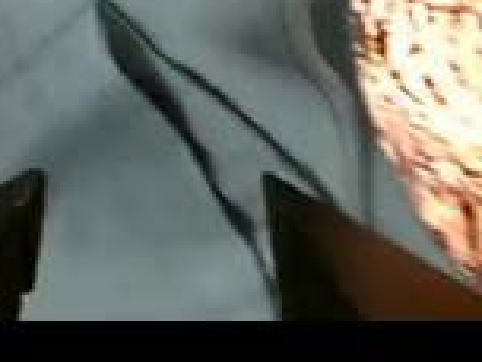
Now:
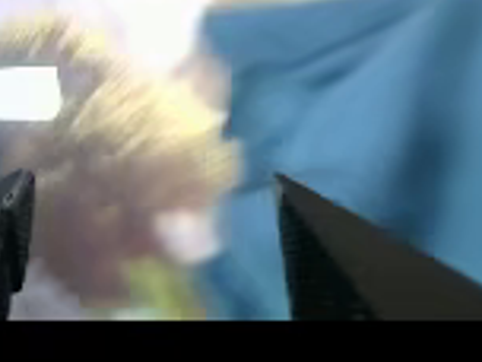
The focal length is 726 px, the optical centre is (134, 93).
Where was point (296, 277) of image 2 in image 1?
on the gripper
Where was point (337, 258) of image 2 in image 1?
on the gripper
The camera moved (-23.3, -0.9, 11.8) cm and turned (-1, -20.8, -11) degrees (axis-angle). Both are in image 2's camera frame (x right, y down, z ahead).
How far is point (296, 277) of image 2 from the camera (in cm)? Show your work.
Match in image 1: it moves with the camera, so can't triangulate
Estimated depth ≈ 17.0 cm
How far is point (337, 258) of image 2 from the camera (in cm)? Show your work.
Match in image 1: it moves with the camera, so can't triangulate
Estimated depth ≈ 14.9 cm
